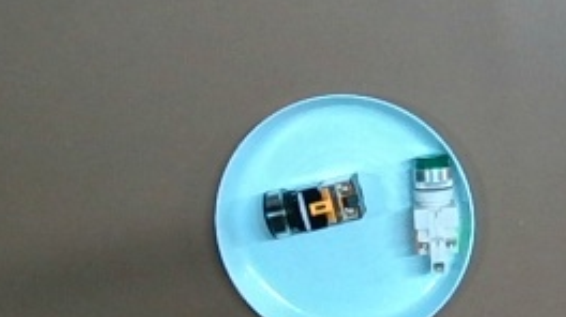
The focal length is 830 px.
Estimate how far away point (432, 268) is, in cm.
60.9
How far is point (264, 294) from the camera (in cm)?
61.4
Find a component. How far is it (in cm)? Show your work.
Pixel: (303, 210)
Edges: (264, 216), (360, 197)
Size in the image = sqrt((360 - 264)^2 + (216 - 197)^2) = 98 px
Physical size: about 6.9 cm
Distance = focal length * physical size / size in the image = 830 * 6.9 / 98 = 58.4 cm
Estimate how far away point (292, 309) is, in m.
0.618
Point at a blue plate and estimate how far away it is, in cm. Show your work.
Pixel: (350, 285)
Edges: (215, 220), (474, 220)
Size in the image = 474 - 215 = 259 px
Physical size: about 18.7 cm
Distance = focal length * physical size / size in the image = 830 * 18.7 / 259 = 59.9 cm
